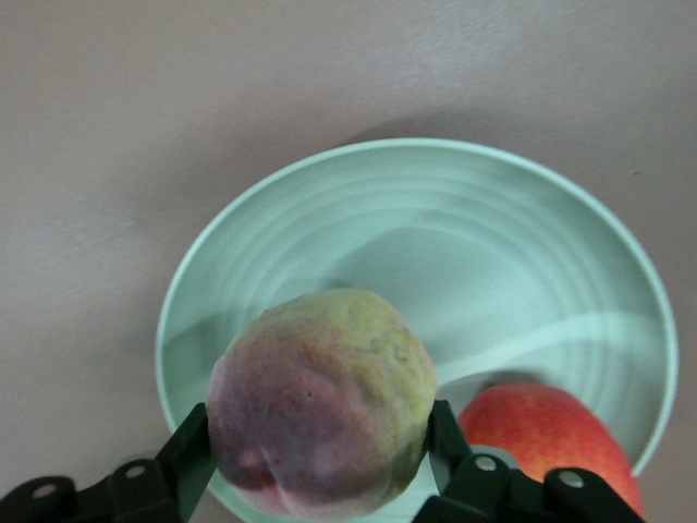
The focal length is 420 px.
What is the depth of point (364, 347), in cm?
13.3
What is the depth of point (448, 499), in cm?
9.0
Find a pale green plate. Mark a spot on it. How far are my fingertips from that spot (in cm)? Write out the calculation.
Where the fingertips would meet: at (323, 416), depth ~ 16.4 cm
Pale green plate: at (514, 275), depth ~ 18.7 cm
Ahead = object depth - fingertip depth = 18.7 - 16.4 = 2.3 cm
Right of the fingertips ~ 8.3 cm
Down from the fingertips ~ -5.4 cm
Total distance = sqrt(ahead**2 + right**2 + down**2) = sqrt(2.3**2 + 8.3**2 + (-5.4)**2) = 10.2 cm
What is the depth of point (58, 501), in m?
0.097
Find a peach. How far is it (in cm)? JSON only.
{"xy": [322, 389], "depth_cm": 12.4}
